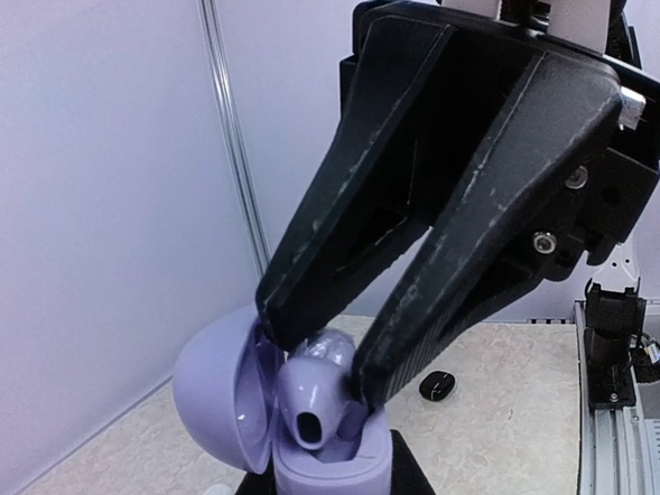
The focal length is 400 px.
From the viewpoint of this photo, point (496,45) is 80 mm away.
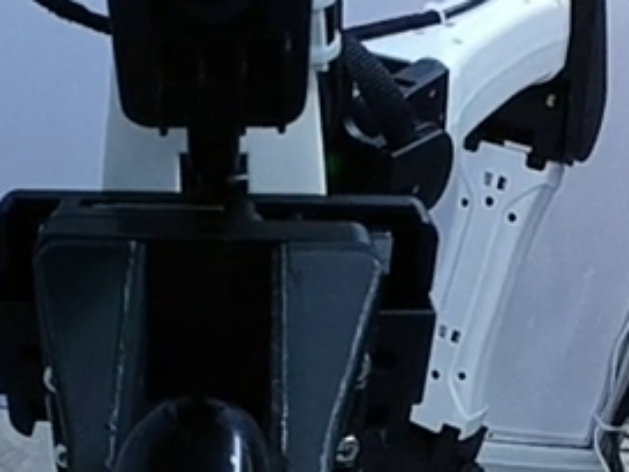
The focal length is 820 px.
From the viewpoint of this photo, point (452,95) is 345 mm away.
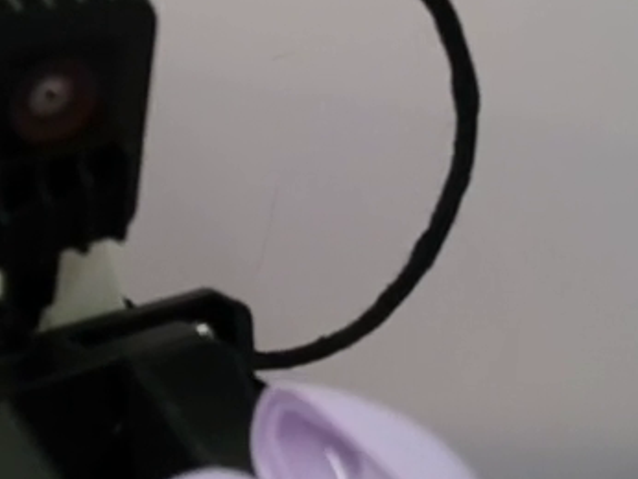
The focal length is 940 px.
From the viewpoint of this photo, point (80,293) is 194 mm away.
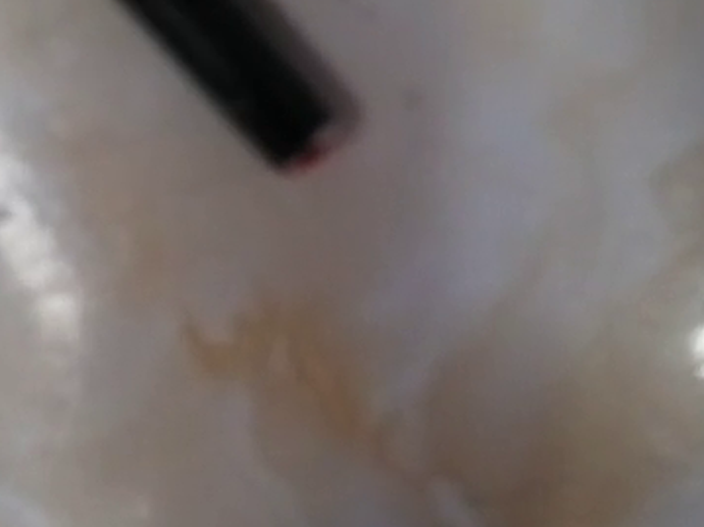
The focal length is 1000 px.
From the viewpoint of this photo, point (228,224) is 78 mm away.
